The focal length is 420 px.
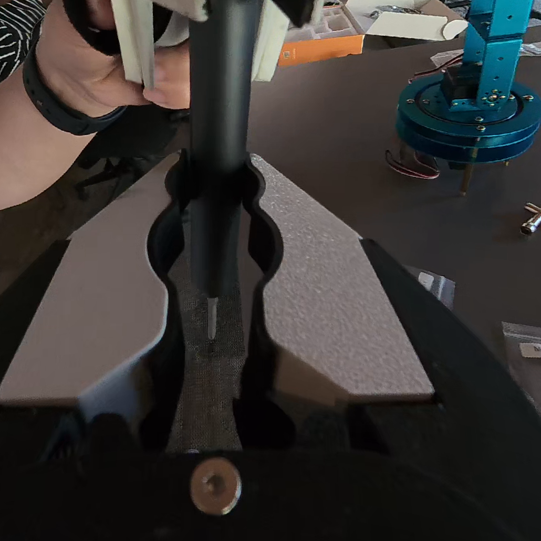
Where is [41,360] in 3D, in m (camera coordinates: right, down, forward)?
(-0.038, 0.014, 0.069)

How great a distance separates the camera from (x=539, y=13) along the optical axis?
8.101 feet

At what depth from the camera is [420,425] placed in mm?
68

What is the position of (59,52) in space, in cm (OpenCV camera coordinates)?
(-10.8, -11.1, 18.7)

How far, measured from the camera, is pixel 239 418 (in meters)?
0.30

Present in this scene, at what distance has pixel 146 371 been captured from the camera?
0.235 ft

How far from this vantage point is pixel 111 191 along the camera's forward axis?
214.7 cm

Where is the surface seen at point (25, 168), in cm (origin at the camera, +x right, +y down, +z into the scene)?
(-20.0, -8.4, 31.2)

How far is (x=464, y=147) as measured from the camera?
1.248 ft

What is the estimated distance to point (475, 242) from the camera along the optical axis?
15.36 inches

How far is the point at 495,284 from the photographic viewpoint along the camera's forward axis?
36.3cm

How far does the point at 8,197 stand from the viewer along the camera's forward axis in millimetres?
338
